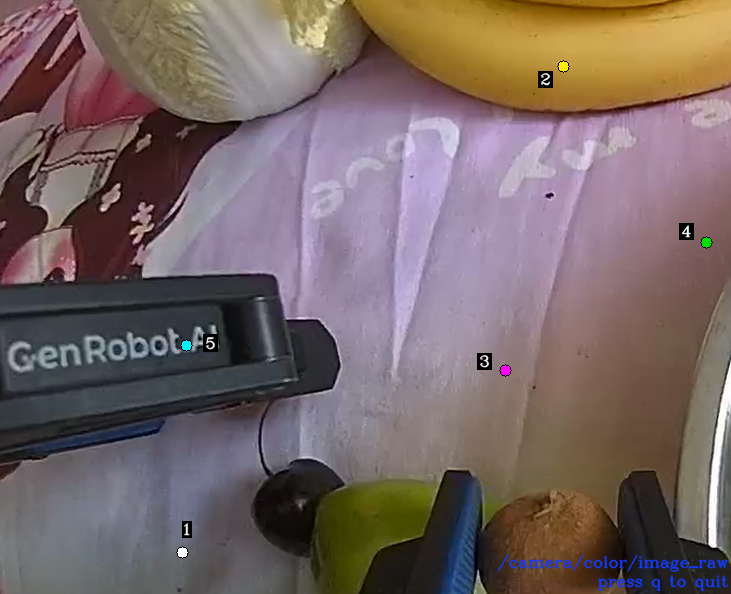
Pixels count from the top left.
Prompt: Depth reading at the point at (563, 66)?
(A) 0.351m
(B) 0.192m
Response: (B) 0.192m

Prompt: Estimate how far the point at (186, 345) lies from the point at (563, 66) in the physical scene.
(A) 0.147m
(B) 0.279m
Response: (A) 0.147m

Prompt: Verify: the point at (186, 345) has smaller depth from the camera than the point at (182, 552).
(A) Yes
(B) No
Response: (A) Yes

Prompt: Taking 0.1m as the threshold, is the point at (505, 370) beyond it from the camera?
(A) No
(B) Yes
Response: (B) Yes

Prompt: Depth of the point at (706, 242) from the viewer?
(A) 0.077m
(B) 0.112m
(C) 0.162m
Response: (C) 0.162m

